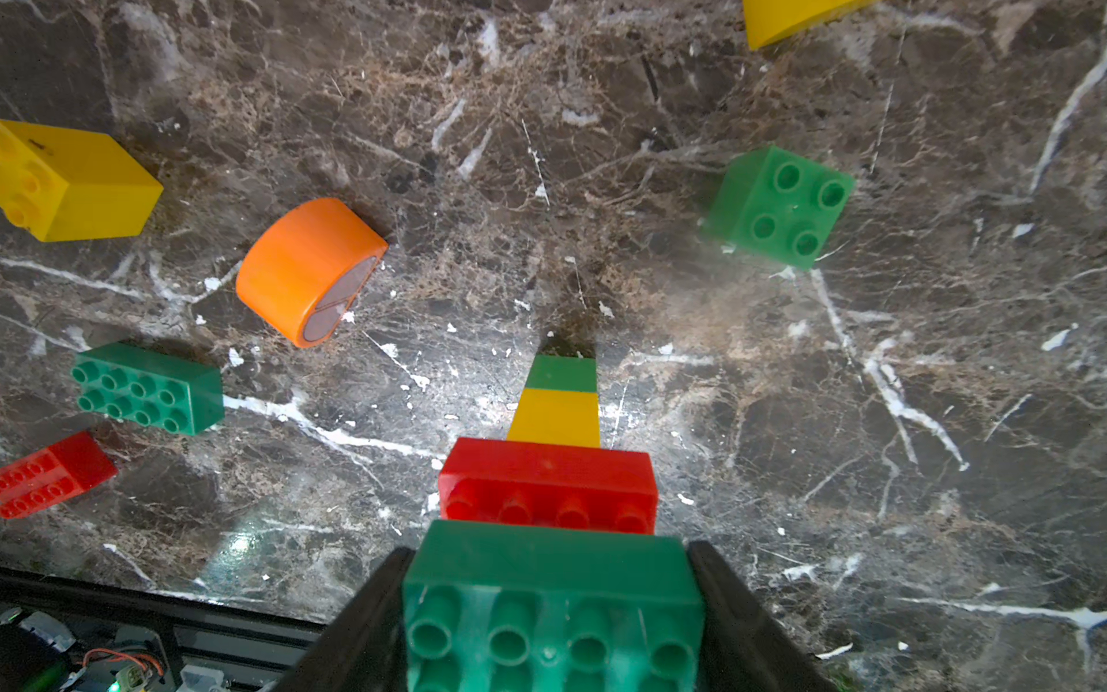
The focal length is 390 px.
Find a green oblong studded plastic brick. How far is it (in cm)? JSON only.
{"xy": [550, 600], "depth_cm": 7.8}
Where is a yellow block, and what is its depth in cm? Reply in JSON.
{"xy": [554, 416], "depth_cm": 14.9}
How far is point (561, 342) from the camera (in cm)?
19.8
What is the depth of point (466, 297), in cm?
19.5
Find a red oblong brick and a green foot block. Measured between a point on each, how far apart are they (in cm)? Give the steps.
Red oblong brick: pixel (548, 479), depth ≈ 11.2 cm
Green foot block: pixel (561, 372), depth ≈ 18.2 cm
Offset across the image ≈ 2.5 cm
Depth offset = 18.2 - 11.2 = 7.0 cm
Straight-line distance = √(offset across the image² + depth offset²) = √(2.5² + 7.0²) = 7.4 cm
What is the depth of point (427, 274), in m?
0.194
